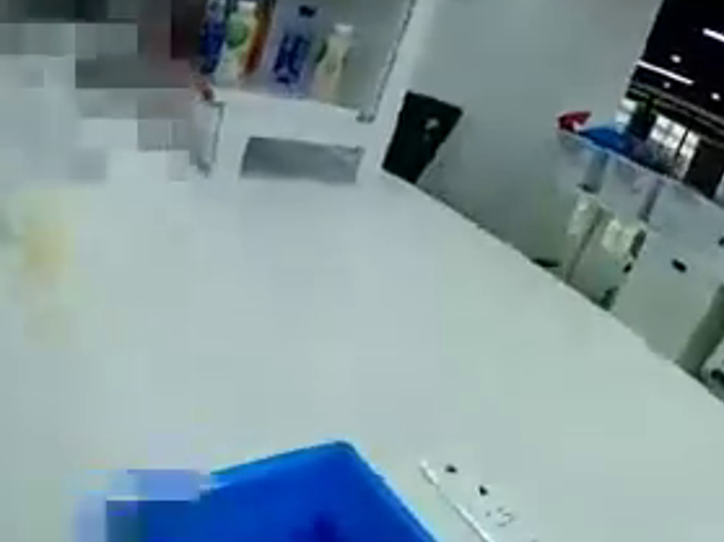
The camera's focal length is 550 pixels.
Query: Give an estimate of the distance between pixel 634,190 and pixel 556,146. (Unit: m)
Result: 0.5 metres
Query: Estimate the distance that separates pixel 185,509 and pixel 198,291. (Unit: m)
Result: 0.4 metres
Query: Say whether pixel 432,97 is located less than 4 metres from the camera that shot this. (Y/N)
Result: Y
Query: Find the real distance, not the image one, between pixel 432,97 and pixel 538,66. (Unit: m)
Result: 0.6 metres
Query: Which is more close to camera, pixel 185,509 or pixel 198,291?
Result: pixel 185,509
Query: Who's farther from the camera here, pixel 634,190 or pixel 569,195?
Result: pixel 569,195
